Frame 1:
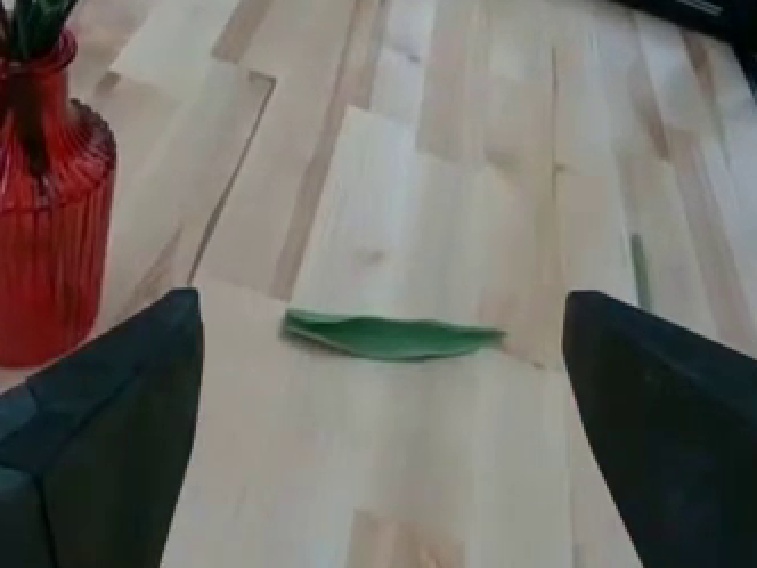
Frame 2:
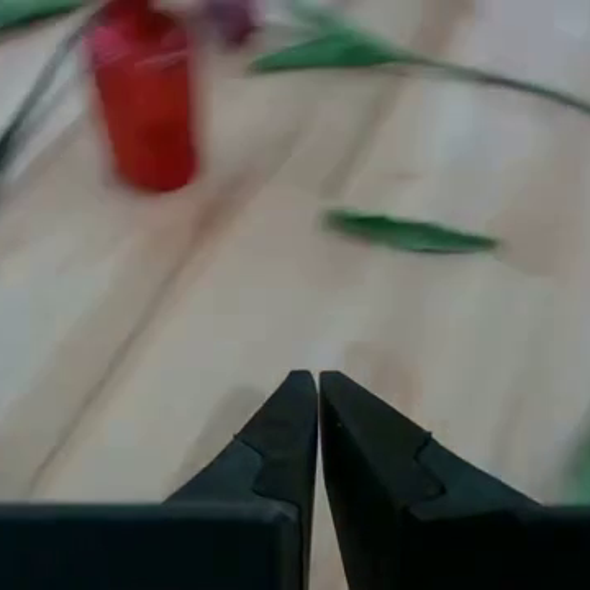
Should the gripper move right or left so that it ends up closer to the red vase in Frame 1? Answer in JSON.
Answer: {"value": "left"}
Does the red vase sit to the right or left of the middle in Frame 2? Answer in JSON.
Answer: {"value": "left"}
